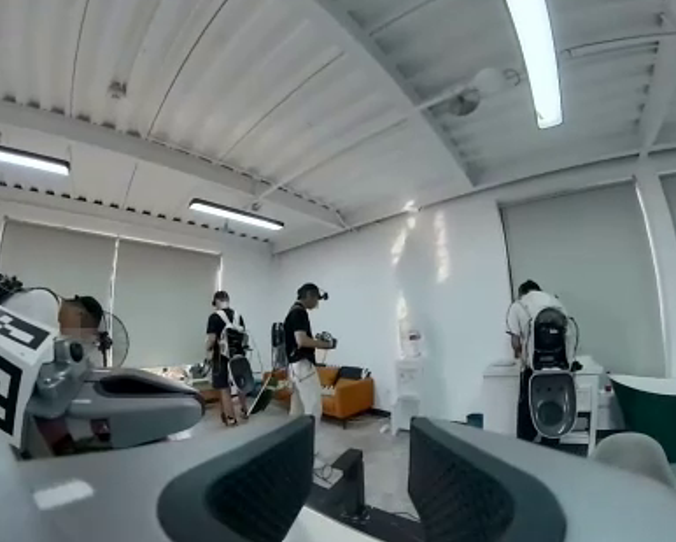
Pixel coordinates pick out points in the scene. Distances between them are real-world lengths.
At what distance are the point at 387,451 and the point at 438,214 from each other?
2.639m

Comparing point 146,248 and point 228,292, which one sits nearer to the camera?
point 146,248

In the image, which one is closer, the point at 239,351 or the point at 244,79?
the point at 244,79

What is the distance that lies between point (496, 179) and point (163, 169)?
326.6 cm

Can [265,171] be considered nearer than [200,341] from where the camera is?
Yes

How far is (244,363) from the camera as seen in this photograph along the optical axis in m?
3.027

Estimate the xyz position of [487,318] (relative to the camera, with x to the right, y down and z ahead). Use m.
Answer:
(1.580, 0.492, 2.503)

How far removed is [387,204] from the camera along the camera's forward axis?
3.356 meters

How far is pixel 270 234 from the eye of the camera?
4.671 meters

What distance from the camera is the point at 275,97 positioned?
68.05 inches

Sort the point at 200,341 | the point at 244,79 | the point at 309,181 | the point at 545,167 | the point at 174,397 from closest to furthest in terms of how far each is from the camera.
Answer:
the point at 174,397 < the point at 244,79 < the point at 545,167 < the point at 309,181 < the point at 200,341

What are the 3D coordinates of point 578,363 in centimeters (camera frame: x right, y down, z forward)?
(161.5, 61.3, 130.2)

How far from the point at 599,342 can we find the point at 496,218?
166.6cm

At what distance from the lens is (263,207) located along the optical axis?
3.527m

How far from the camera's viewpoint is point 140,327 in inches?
136.50

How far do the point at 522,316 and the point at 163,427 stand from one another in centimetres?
200.4

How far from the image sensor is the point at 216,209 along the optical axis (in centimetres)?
269.6

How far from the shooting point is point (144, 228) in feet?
11.861

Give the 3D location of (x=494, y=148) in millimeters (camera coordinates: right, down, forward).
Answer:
(1465, -1195, 2155)

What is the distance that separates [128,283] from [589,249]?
577.9cm

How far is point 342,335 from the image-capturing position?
3723 millimetres

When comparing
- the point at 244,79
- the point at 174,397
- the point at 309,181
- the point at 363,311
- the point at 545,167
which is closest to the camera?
the point at 174,397

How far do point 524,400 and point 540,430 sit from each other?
15.42 inches
